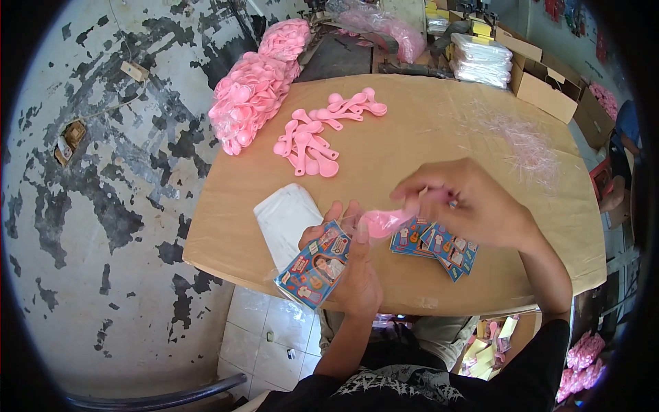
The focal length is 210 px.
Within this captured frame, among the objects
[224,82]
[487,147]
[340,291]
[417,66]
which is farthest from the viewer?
[417,66]

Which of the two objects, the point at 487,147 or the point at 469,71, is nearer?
the point at 487,147

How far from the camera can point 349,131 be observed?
44.8 centimetres

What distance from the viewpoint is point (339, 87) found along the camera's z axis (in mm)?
553

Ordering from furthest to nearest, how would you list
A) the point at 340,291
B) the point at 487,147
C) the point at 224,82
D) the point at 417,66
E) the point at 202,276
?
the point at 202,276 → the point at 417,66 → the point at 224,82 → the point at 487,147 → the point at 340,291

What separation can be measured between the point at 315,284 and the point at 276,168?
0.977 feet

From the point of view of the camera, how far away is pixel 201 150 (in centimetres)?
98.2

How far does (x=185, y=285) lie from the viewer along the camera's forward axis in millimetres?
901

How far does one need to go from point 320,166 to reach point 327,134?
0.345 ft

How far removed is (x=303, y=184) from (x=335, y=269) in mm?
218

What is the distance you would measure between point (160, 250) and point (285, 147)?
0.85 meters

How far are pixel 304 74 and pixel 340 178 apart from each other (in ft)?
1.62

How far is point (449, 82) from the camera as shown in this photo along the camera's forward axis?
474mm

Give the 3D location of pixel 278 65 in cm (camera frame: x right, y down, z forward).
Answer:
(-13.3, -38.9, 49.7)

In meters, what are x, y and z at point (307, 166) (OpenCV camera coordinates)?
(-0.036, -0.074, 0.424)

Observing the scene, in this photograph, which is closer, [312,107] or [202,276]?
[312,107]

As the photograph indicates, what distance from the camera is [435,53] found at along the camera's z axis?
0.47 m

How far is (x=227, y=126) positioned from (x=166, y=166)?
0.63m

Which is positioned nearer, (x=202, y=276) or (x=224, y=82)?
(x=224, y=82)

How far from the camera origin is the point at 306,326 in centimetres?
105.7

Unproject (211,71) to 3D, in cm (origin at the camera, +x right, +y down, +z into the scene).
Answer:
(-66.9, -77.3, 93.3)

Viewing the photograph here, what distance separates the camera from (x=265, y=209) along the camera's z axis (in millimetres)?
387

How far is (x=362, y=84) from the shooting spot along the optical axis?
21.17 inches
